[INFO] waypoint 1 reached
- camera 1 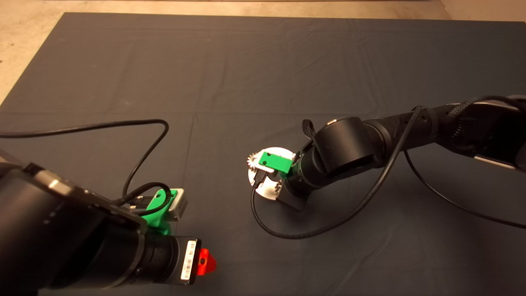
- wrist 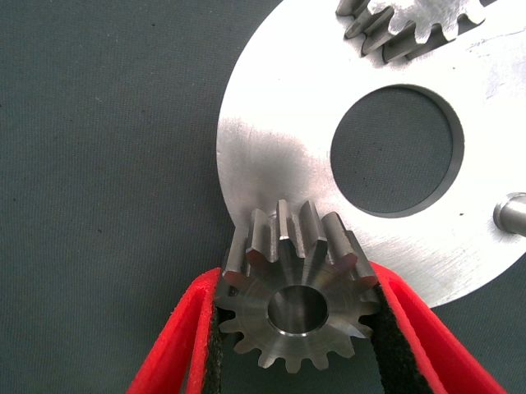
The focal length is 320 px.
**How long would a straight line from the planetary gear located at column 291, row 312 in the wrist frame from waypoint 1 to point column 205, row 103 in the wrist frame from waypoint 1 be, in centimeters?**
8.4

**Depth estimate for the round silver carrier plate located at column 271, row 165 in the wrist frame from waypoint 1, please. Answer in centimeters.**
12.0

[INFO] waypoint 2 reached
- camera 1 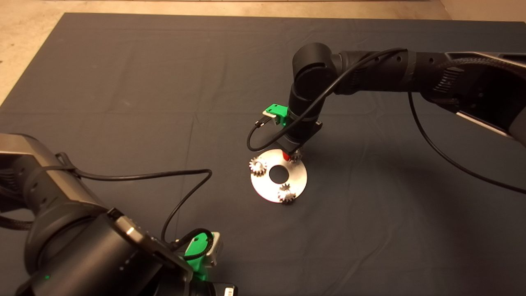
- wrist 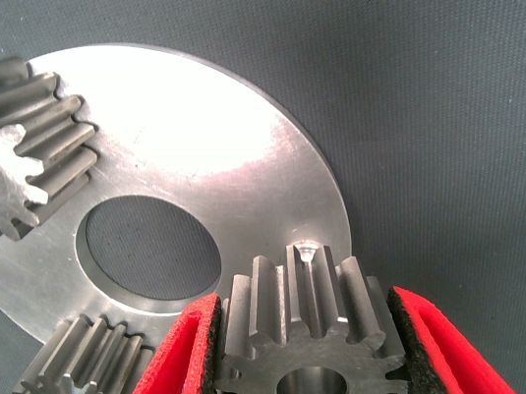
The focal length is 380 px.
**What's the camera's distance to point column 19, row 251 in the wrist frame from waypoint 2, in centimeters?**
13.3

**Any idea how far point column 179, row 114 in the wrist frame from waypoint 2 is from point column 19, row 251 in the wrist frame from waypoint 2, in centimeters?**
7.9

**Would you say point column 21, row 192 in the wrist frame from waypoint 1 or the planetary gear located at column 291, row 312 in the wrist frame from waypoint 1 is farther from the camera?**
point column 21, row 192 in the wrist frame from waypoint 1

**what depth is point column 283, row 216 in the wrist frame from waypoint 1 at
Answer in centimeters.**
8.7

